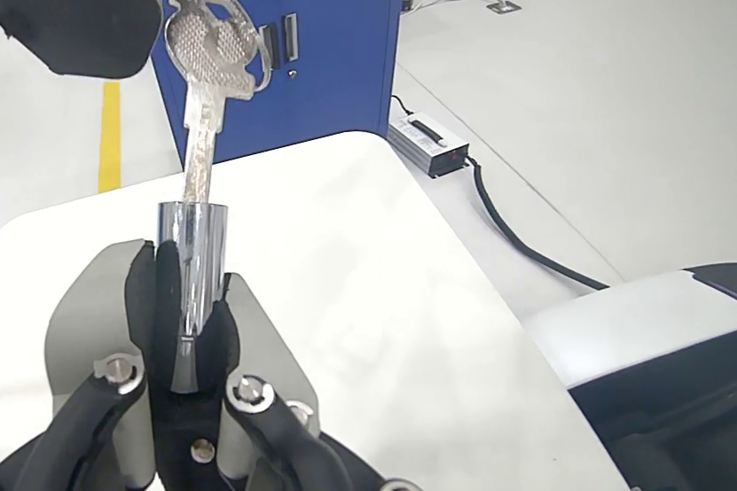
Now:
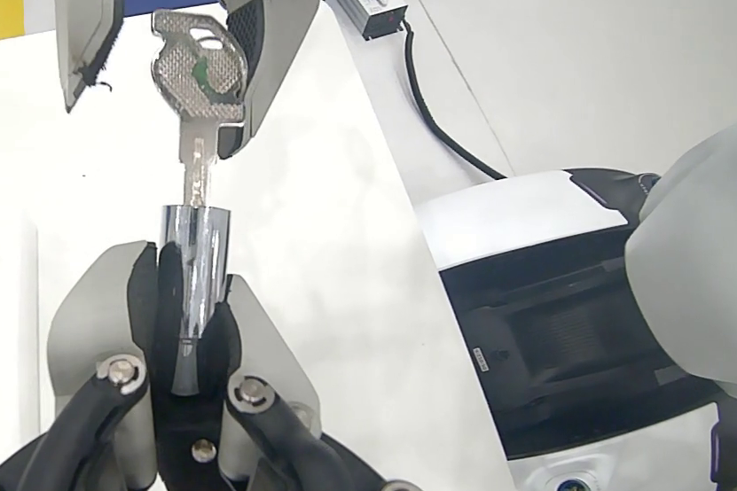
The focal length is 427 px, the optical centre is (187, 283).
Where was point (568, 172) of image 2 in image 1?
[689, 271]
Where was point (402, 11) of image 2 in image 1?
[464, 149]
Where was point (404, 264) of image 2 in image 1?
[508, 366]
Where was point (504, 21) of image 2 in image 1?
[575, 144]
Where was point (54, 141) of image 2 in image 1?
hidden
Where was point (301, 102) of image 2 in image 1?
[363, 218]
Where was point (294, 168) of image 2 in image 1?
[365, 277]
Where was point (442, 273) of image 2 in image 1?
[572, 392]
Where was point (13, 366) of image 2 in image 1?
hidden
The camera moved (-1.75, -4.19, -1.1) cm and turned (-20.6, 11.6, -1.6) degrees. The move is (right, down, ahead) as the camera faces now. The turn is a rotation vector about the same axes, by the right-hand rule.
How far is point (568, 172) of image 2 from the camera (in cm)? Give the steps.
Match in image 1: (689, 271)
Lens distortion: too large to triangulate
Depth by eye: about 74.7 cm
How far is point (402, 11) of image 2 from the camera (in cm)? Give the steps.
Match in image 1: (464, 149)
Lens distortion: too large to triangulate
Depth by eye: about 122.7 cm
